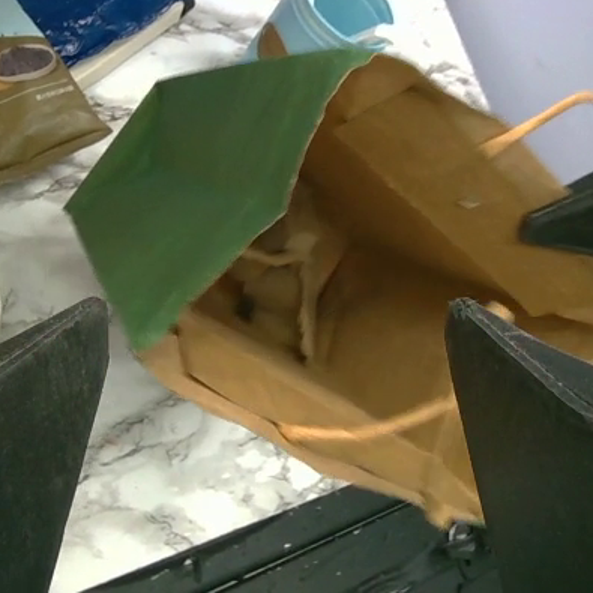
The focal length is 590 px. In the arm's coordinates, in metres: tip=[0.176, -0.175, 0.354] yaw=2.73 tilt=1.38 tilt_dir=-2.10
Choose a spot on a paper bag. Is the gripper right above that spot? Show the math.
Paper bag: at (400, 224)
Spot straight below the gripper: (44, 460)
Error right in the picture ~ 0.103 m
Error up in the picture ~ 0.085 m
Picture right, in the arm's axes = (cos(yaw), sin(yaw)) = (cos(2.73), sin(2.73)) = (-0.916, 0.400)
Picture up, in the arm's axes = (-sin(yaw), cos(yaw)) = (-0.400, -0.916)
Move = error right * picture right + error up * picture up = 0.103 * (-0.916, 0.400) + 0.085 * (-0.400, -0.916) = (-0.128, -0.037) m
Target = tip + move = (0.176, -0.175) + (-0.128, -0.037) = (0.048, -0.212) m
Length of the move = sqrt((-0.128)**2 + (-0.037)**2) = 0.133 m
Lined up (within 0.02 m)? 0.133 >= 0.02, so no
